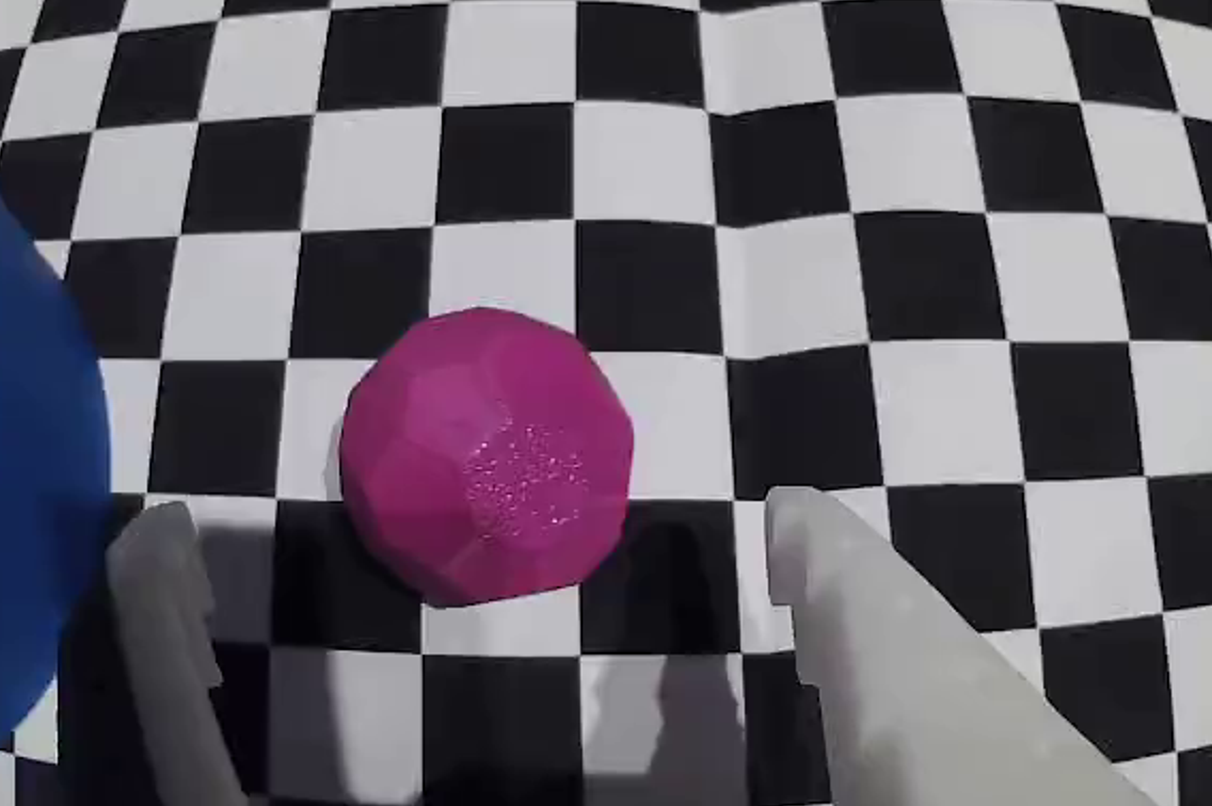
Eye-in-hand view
the pink ball camera range (centimeters) = 12
the checkered cloth camera depth (centimeters) = 17
the pink ball physical width (centimeters) = 3
